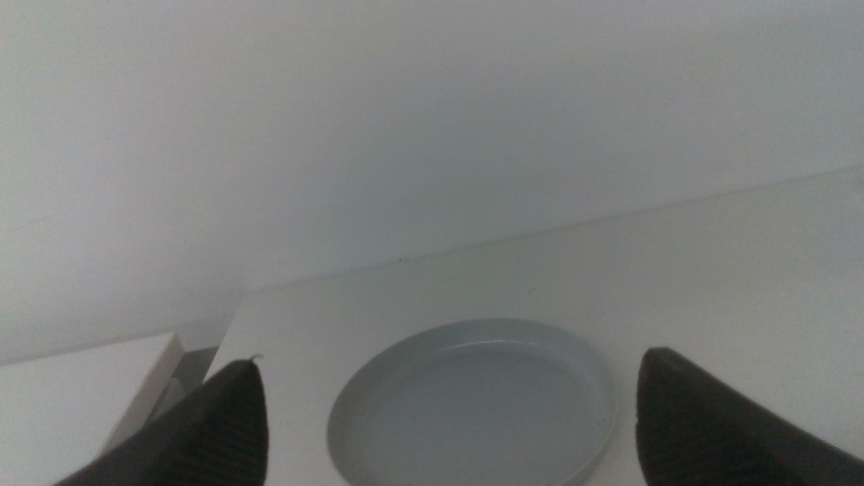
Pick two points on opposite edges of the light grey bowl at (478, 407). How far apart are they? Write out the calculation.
True span ≈ 18.9 cm
Edges: (335, 402), (616, 402)
Apparent span = 616 − 335 = 281 px
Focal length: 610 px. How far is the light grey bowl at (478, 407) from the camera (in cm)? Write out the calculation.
Depth = focal length × true span ÷ apparent span = 610 × 18.9 ÷ 281 = 41.0 cm
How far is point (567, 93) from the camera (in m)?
0.60
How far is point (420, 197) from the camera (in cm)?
63.2
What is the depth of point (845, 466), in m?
0.08
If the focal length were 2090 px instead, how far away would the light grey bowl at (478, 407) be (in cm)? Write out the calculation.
Depth = focal length × true span ÷ apparent span = 2090 × 18.9 ÷ 281 = 140.6 cm
